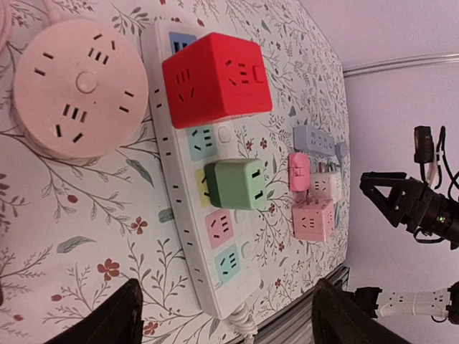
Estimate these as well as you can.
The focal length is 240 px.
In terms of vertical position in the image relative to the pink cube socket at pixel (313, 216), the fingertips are further down.
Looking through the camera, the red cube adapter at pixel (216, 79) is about 15.0cm away.
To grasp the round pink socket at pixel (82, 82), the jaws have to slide left.
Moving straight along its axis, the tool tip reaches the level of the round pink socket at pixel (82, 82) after 8.2cm.
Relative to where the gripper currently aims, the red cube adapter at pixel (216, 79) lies 0.8cm left and 7.6cm up.
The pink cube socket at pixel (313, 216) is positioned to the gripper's right.
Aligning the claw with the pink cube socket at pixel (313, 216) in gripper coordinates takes 13.8cm right and 14.3cm down.
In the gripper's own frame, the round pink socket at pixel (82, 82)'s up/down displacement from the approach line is 8.1cm up.
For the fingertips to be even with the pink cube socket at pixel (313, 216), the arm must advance 24.8cm.
